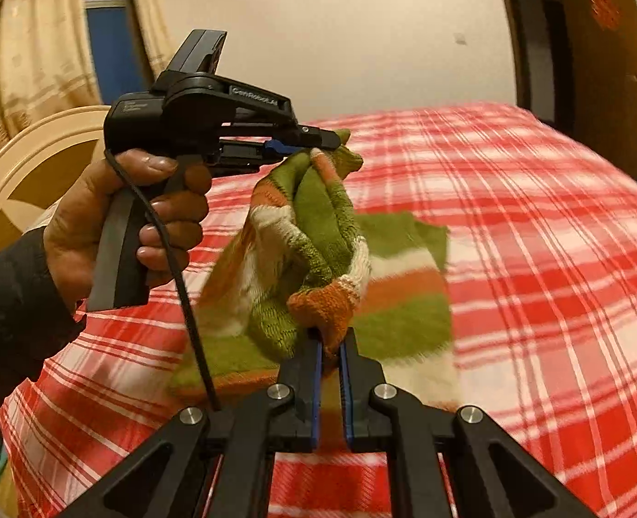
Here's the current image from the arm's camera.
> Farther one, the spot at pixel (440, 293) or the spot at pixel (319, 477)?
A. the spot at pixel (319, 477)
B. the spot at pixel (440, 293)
B. the spot at pixel (440, 293)
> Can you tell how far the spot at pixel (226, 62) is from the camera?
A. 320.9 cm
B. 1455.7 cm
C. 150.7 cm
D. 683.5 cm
C. 150.7 cm
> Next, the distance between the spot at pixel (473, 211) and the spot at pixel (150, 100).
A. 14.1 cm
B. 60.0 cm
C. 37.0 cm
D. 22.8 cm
C. 37.0 cm
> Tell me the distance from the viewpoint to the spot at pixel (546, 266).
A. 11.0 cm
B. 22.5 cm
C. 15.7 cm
B. 22.5 cm
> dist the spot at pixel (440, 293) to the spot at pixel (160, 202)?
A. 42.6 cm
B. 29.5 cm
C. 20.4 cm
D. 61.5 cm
C. 20.4 cm
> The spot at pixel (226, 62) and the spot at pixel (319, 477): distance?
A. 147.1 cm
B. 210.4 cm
B. 210.4 cm
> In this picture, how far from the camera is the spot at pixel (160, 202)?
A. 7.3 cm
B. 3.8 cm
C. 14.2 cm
C. 14.2 cm
